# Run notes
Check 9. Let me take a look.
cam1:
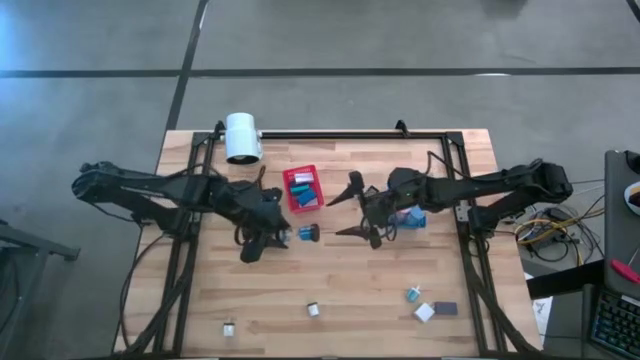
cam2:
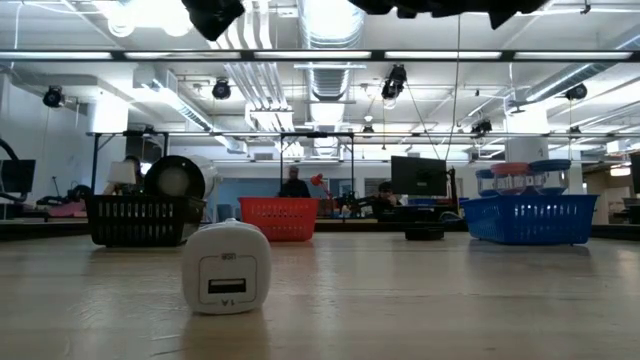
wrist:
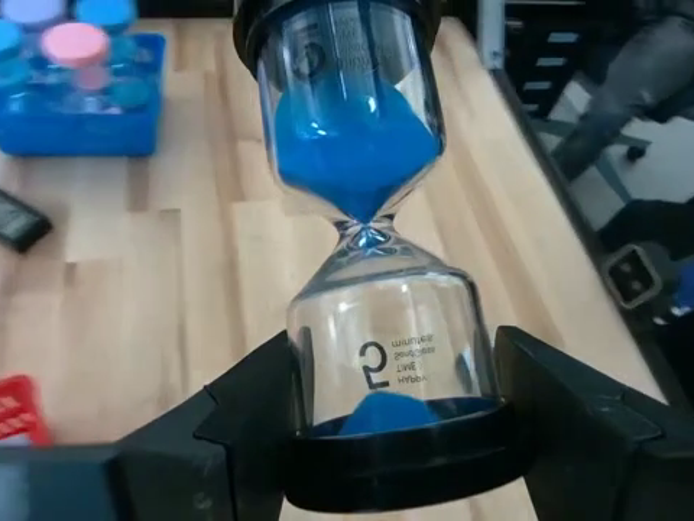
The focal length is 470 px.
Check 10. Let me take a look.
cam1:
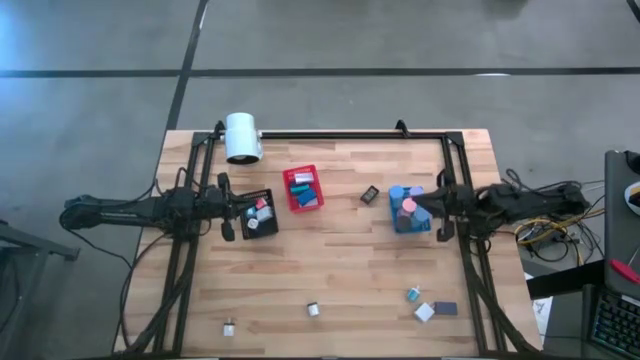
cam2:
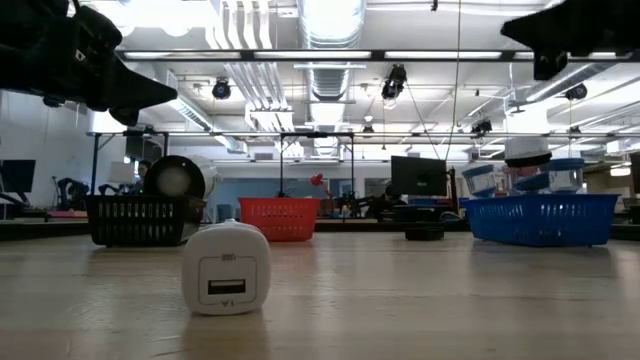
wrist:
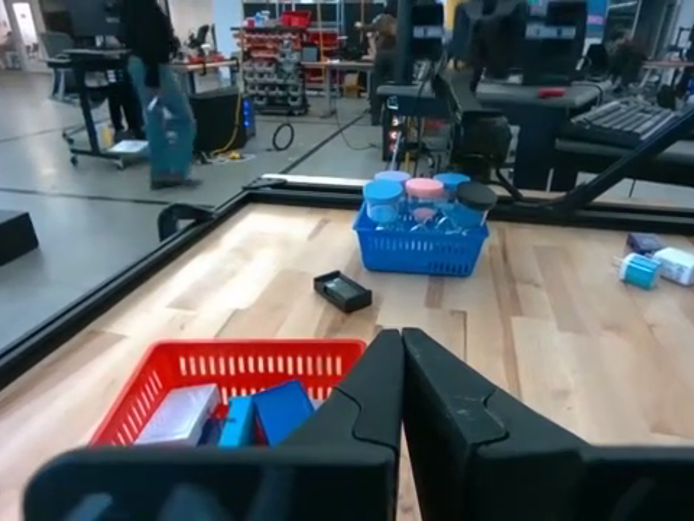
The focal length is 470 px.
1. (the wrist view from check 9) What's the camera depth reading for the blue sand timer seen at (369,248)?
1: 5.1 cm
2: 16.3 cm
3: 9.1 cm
3
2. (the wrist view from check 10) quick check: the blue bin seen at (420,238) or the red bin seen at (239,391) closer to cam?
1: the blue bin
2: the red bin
2
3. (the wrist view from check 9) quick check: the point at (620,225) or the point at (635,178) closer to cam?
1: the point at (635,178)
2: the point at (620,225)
2
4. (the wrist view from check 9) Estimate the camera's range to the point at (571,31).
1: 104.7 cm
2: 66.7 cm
2
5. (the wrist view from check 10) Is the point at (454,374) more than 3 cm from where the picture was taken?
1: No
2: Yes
2
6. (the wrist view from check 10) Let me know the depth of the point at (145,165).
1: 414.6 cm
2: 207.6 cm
1
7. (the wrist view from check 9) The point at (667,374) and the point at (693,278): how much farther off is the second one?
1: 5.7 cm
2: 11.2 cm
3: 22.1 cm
3
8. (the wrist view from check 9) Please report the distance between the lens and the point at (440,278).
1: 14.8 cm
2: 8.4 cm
2
